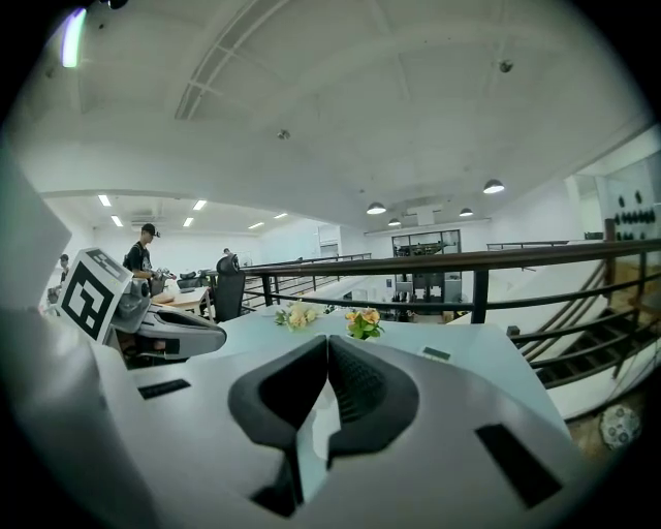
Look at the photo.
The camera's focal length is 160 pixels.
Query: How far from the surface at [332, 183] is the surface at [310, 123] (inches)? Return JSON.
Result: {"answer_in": 80.3}
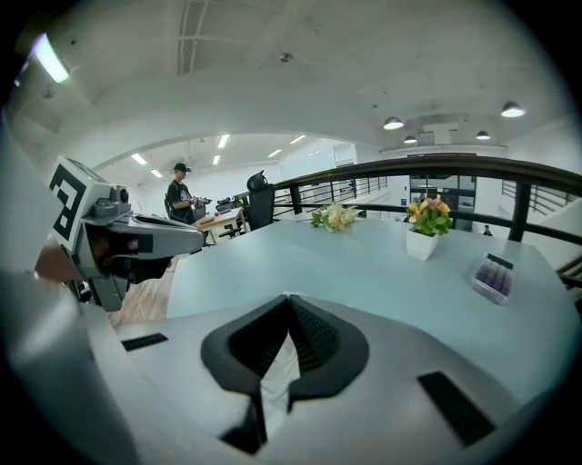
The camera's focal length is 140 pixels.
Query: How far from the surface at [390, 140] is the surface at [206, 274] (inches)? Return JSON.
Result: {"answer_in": 291.1}
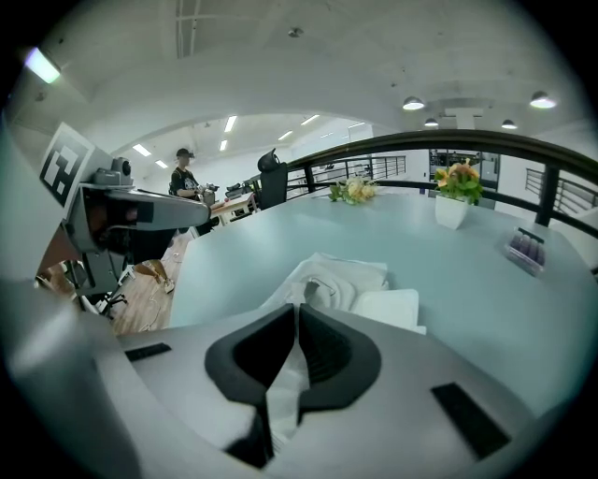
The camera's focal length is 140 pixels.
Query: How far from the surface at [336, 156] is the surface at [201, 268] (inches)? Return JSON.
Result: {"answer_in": 35.3}
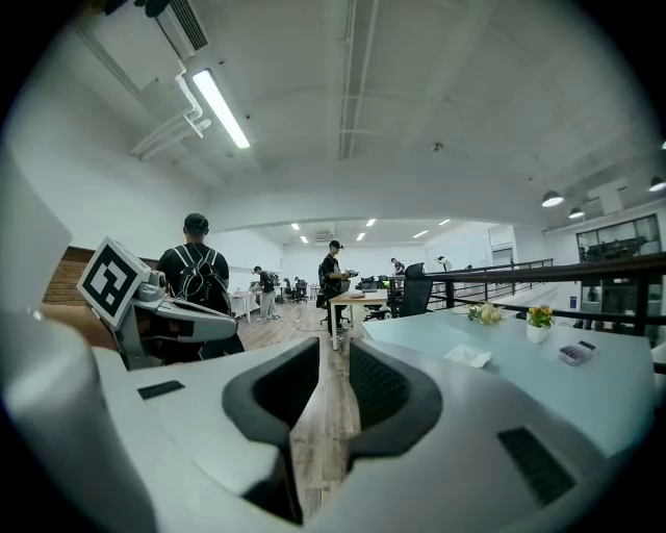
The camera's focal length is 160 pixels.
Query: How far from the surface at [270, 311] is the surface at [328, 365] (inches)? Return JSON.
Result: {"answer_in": 119.9}
